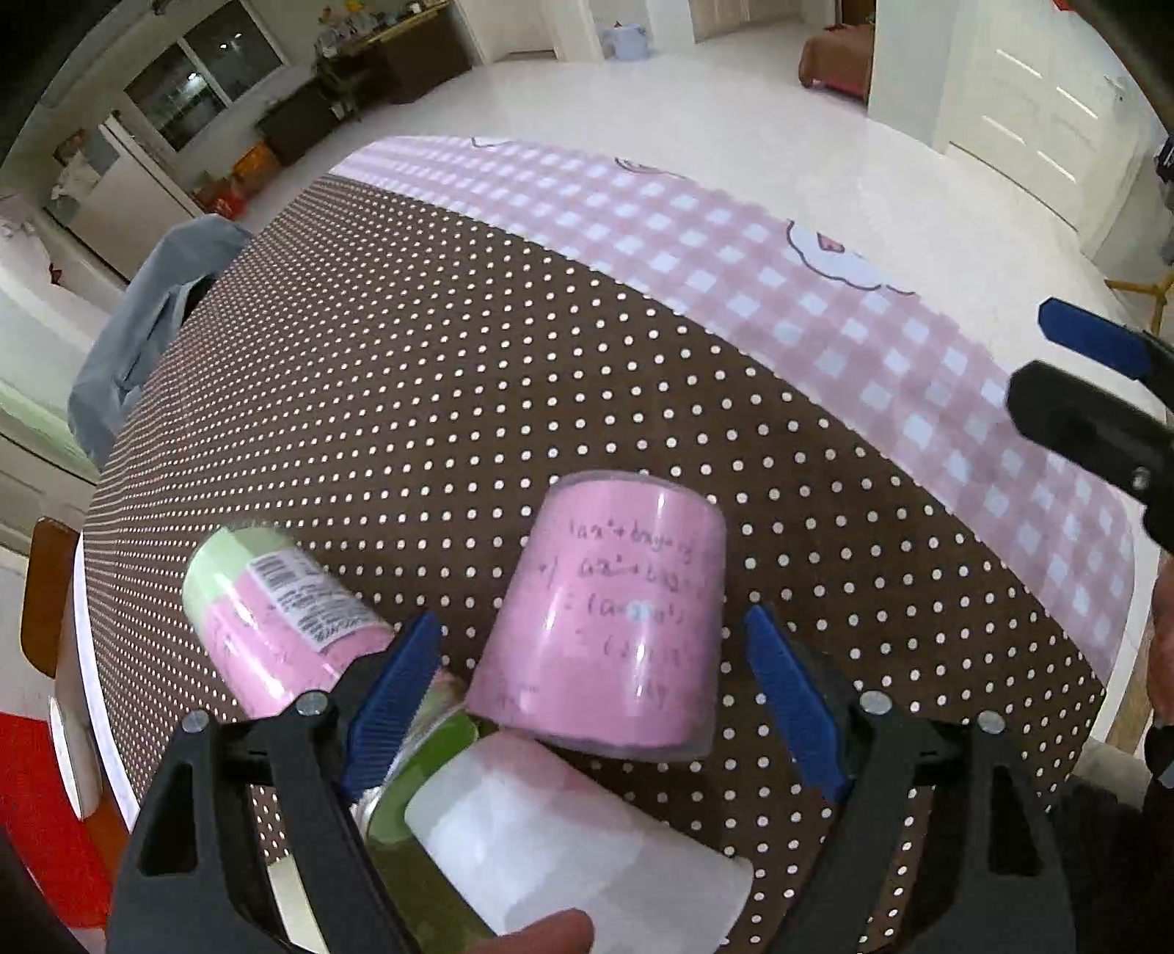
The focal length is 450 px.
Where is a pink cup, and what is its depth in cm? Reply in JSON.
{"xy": [610, 617], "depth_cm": 9.8}
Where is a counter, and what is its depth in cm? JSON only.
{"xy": [456, 382], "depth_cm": 20.4}
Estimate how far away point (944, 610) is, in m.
0.124
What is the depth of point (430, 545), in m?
0.180
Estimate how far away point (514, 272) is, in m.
0.220
